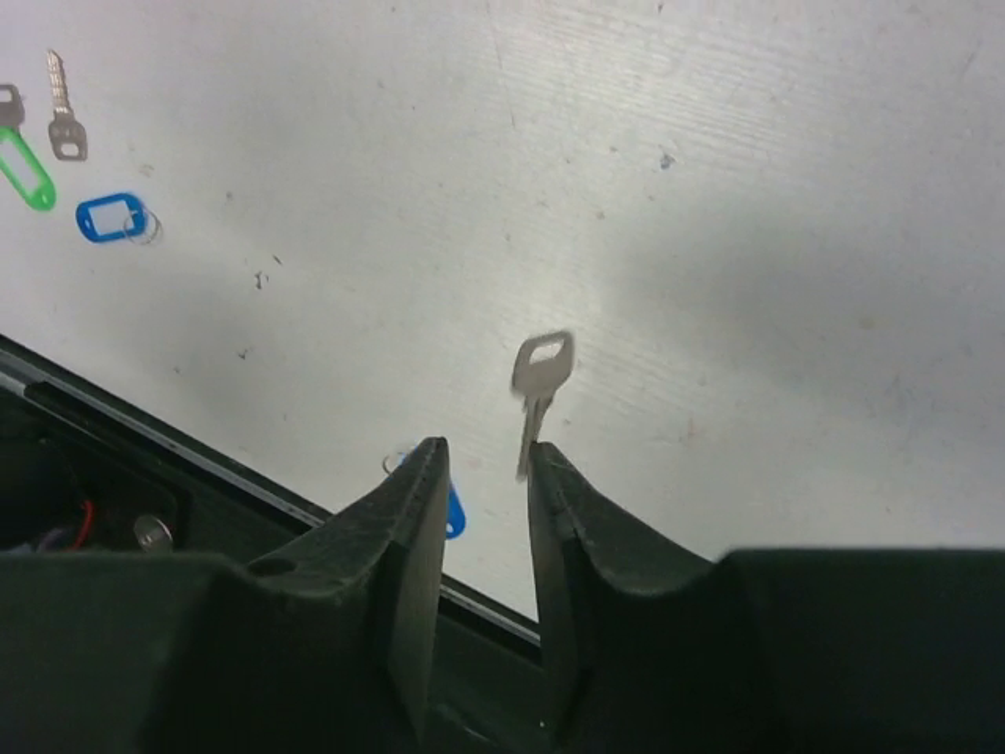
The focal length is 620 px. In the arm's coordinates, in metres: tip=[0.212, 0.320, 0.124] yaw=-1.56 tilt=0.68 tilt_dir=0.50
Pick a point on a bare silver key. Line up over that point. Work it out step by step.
Bare silver key: pixel (539, 377)
Spot straight below the gripper: (593, 345)
Error right in the image ≈ -0.022 m
Error up in the image ≈ -0.017 m
Image right, in the arm's axes = (cos(yaw), sin(yaw)) = (cos(-1.56), sin(-1.56)) = (0.011, -1.000)
Image up, in the arm's axes = (-sin(yaw), cos(yaw)) = (1.000, 0.011)
Move = error right × image right + error up × image up = -0.022 × (0.011, -1.000) + (-0.017) × (1.000, 0.011) = (-0.017, 0.022) m
Goal = tip + move = (0.212, 0.320) + (-0.017, 0.022) = (0.195, 0.342) m
Length of the move = √((-0.017)² + 0.022²) = 0.028 m
Lined up already (within 0.02 m)? 0.028 ≥ 0.02, so no
